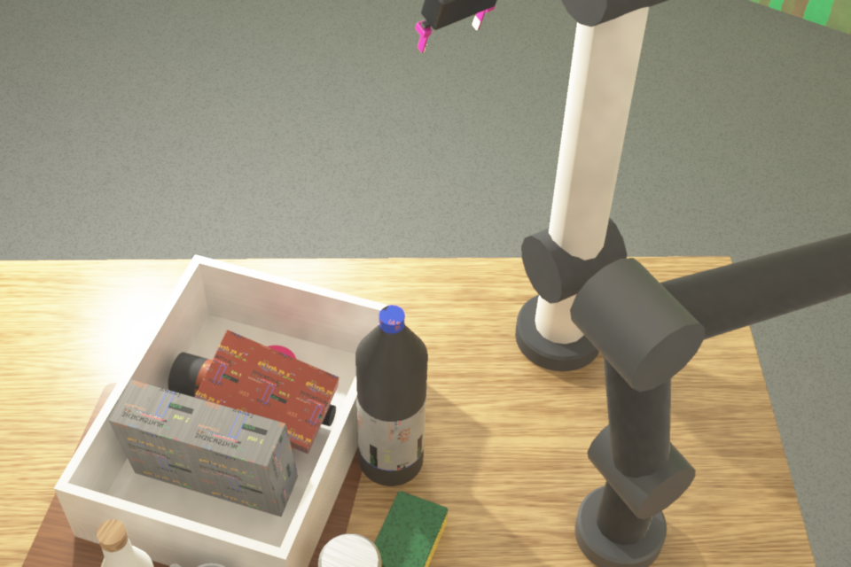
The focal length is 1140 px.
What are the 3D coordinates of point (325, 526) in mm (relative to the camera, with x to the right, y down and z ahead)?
(-130, 317, 1489)

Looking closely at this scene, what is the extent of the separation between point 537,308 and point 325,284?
1.099 feet

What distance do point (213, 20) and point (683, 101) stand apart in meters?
1.31

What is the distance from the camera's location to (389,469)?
149.8 centimetres

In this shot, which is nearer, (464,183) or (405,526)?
(405,526)

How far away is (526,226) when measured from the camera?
2702 mm

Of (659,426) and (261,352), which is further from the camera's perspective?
(261,352)

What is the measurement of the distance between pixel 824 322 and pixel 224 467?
5.252 feet

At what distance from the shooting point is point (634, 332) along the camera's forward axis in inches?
41.20

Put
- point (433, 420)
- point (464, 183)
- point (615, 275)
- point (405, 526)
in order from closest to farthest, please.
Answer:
point (615, 275)
point (405, 526)
point (433, 420)
point (464, 183)

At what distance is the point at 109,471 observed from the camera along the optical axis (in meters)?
1.50

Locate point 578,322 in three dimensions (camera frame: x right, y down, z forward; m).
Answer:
(0.148, 0.038, 1.104)

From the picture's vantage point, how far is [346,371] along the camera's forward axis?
64.86 inches

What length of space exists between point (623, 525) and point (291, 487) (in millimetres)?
432

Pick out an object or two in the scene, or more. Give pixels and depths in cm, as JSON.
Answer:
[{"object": "bottle", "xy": [391, 400], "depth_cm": 137.6}]

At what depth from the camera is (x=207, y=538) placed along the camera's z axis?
134.9 centimetres

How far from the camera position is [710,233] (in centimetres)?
270.2

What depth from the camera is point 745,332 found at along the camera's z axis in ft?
5.64
